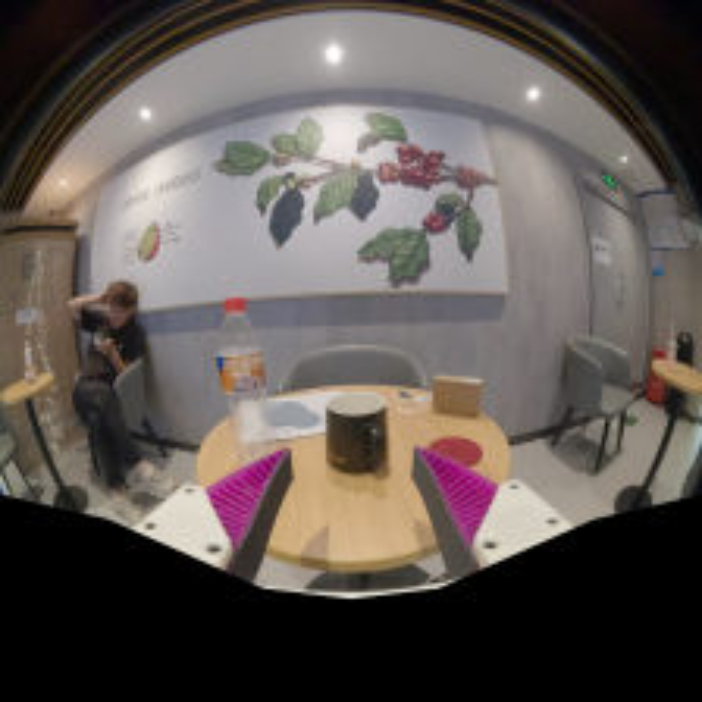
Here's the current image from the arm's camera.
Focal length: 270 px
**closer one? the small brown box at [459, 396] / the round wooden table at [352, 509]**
round wooden table

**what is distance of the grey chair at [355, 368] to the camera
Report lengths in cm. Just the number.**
136

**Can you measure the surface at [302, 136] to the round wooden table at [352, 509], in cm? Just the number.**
172

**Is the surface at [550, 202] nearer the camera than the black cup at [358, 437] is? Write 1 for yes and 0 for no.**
0

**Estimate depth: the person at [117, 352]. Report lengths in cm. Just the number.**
121

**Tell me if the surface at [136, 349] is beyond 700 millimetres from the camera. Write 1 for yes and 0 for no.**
1

